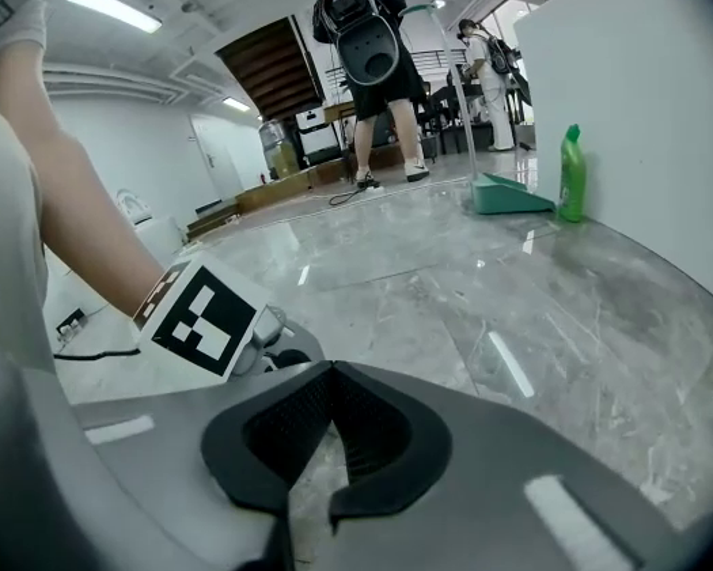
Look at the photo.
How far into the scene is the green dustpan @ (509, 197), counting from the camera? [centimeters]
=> Maybe 46.1 centimeters.
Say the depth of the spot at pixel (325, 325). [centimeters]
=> I'd say 33.2 centimeters.
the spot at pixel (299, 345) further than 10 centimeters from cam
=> yes
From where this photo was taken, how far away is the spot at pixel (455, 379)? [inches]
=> Estimated at 8.2 inches.
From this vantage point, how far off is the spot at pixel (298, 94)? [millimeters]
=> The spot at pixel (298, 94) sits about 2997 millimeters away.
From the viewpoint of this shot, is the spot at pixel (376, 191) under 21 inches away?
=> no
